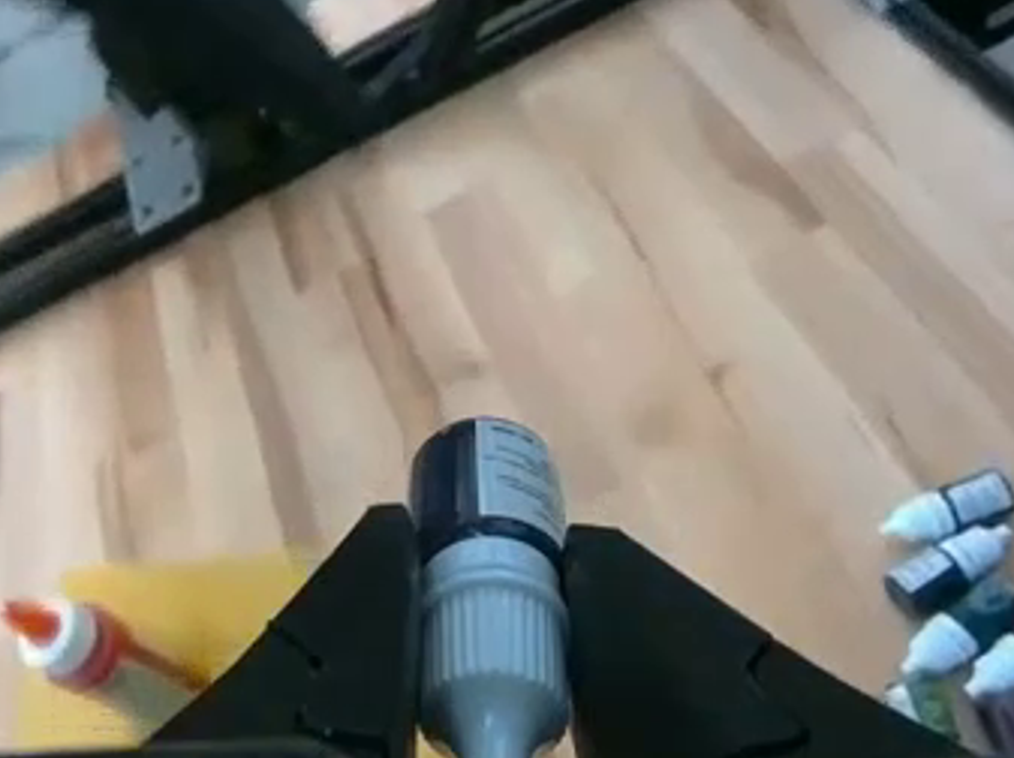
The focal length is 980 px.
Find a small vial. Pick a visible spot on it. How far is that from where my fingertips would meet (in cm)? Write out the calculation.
Where the fingertips would meet: pixel (502, 558), depth ~ 11.0 cm
Small vial: pixel (976, 500), depth ~ 36.4 cm
Ahead = object depth - fingertip depth = 36.4 - 11.0 = 25.4 cm
Right of the fingertips ~ 20.2 cm
Down from the fingertips ~ 2.3 cm
Total distance = sqrt(ahead**2 + right**2 + down**2) = sqrt(25.4**2 + 20.2**2 + 2.3**2) = 32.5 cm
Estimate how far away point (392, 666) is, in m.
0.07
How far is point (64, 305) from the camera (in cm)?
64.8
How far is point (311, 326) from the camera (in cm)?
55.8
